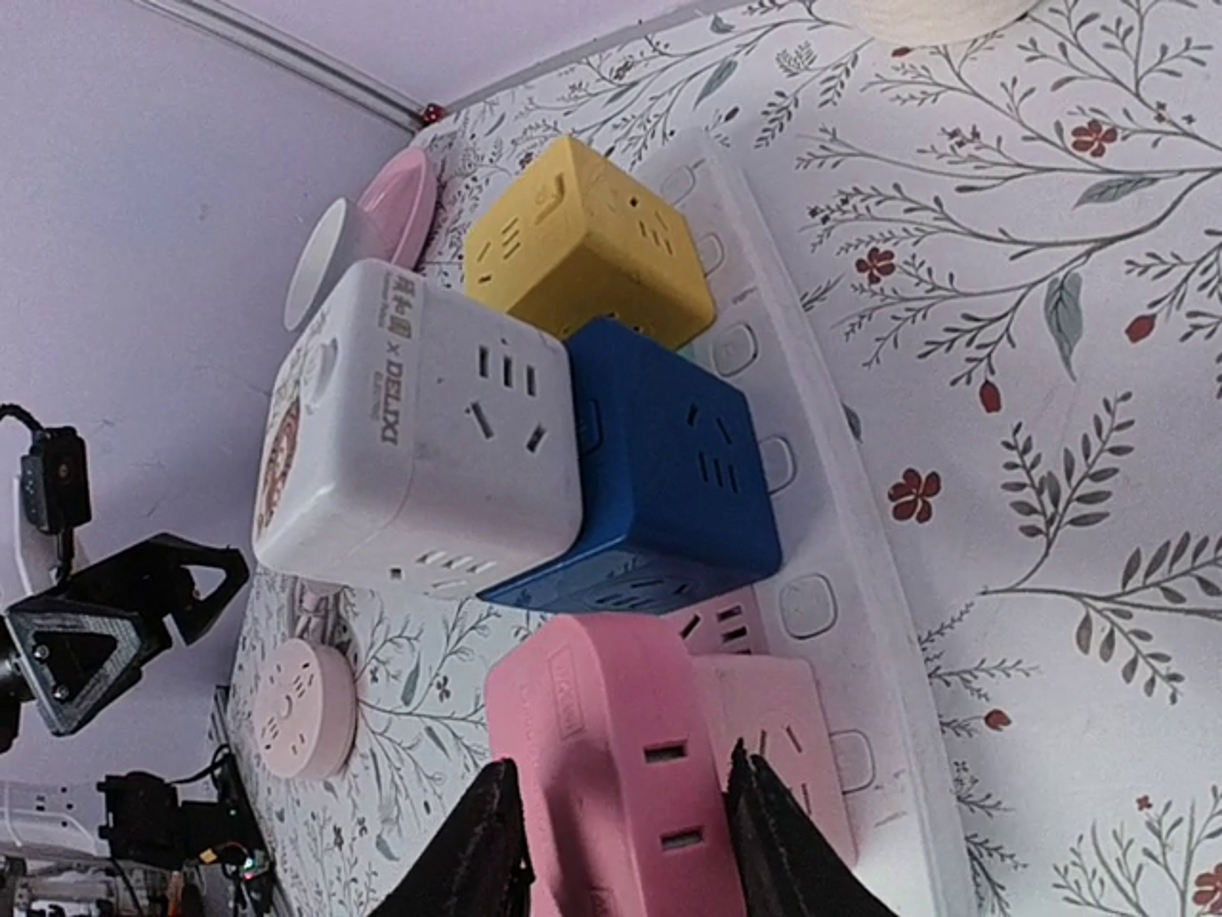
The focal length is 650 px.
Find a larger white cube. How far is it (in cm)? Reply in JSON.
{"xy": [417, 467], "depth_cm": 10.8}
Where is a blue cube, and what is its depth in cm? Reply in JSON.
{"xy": [680, 526], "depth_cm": 13.9}
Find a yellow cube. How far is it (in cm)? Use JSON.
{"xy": [579, 243], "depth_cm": 17.2}
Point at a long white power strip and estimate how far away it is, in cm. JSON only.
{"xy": [833, 610], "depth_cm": 15.8}
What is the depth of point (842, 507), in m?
0.168
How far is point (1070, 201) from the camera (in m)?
0.155
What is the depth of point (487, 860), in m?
0.068
